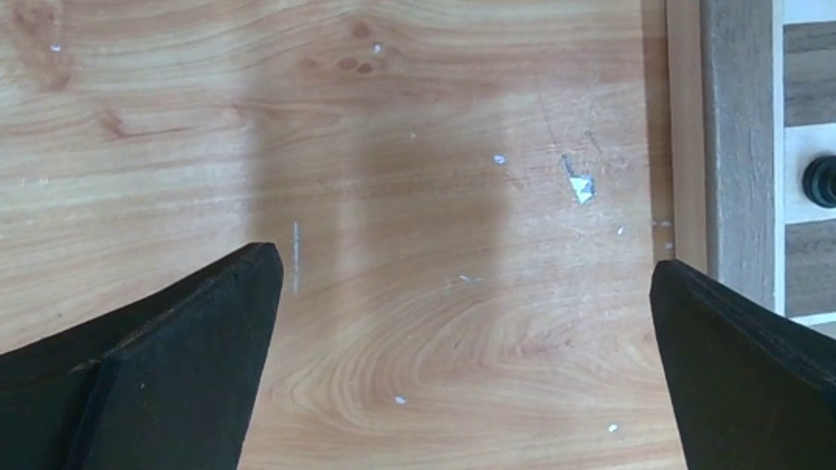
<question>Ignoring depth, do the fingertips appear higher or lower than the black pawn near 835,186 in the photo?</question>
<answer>lower</answer>
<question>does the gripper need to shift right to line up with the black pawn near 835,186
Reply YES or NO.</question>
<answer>YES</answer>
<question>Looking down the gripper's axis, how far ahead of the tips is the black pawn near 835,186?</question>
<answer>43 millimeters</answer>
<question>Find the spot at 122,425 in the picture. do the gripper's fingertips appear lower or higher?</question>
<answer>higher</answer>
